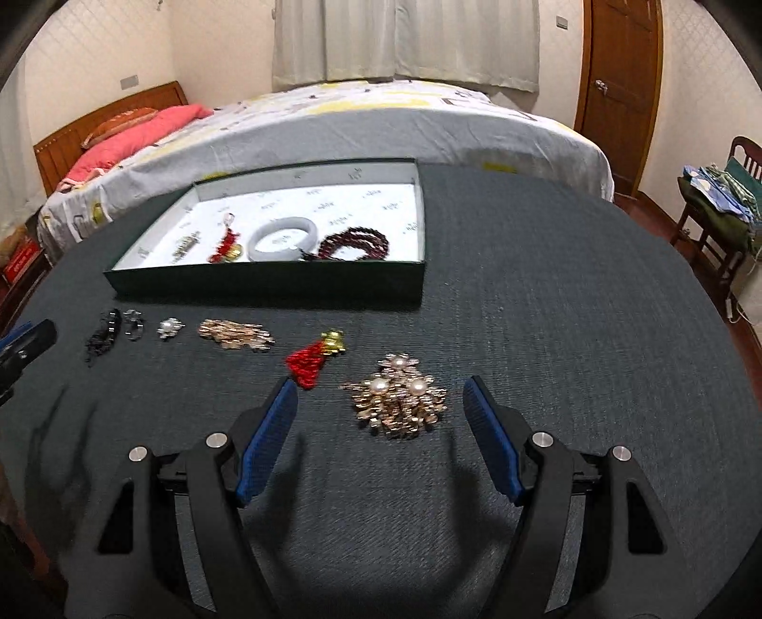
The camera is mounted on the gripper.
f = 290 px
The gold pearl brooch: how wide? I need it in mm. ~42 mm
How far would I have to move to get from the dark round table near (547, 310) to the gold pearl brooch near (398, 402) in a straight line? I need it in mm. ~136 mm
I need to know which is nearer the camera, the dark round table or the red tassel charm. The red tassel charm
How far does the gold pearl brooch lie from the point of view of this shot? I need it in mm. ~143 mm
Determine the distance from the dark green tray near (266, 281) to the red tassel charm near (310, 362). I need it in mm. ~72 mm
